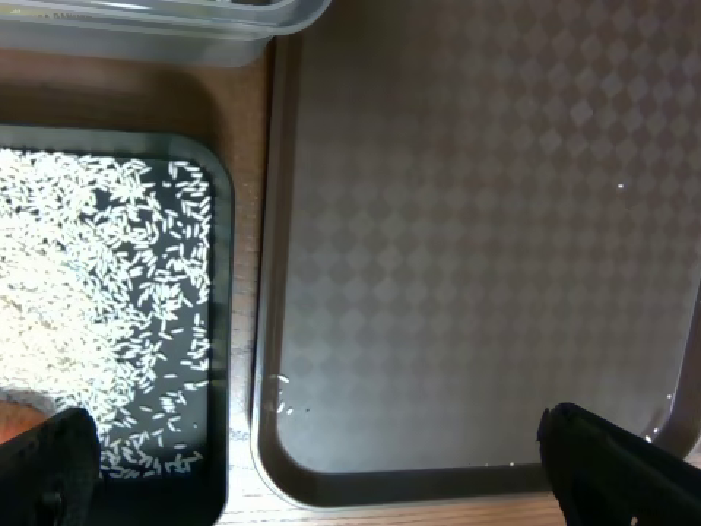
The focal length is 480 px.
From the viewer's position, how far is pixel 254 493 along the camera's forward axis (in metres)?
0.262

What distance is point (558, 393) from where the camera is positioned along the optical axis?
309 millimetres

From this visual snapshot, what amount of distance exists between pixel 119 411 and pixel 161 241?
0.295ft

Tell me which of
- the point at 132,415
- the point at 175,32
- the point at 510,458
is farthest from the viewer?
the point at 510,458

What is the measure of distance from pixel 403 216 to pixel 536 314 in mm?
106

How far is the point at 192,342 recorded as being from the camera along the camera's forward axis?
0.238 m

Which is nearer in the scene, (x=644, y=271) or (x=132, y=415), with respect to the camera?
(x=132, y=415)

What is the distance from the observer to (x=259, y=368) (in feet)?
0.812

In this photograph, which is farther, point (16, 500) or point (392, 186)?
point (392, 186)

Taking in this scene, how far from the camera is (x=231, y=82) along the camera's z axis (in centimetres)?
22.4

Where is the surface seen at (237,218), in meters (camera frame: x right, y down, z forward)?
(-0.057, -0.022, 0.235)

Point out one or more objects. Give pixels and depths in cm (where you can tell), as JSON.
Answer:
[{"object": "clear tub", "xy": [138, 27]}, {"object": "shallow black tray", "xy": [216, 292], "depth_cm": 23.7}, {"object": "brown serving tray", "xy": [487, 219], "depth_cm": 27.4}]

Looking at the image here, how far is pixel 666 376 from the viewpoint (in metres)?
0.331

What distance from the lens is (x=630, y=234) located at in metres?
0.303

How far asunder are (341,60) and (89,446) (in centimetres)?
20.6

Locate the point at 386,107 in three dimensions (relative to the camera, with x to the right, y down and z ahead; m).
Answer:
(0.018, -0.080, 0.247)

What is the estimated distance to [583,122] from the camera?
280 mm

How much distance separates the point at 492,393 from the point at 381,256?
11.4 centimetres
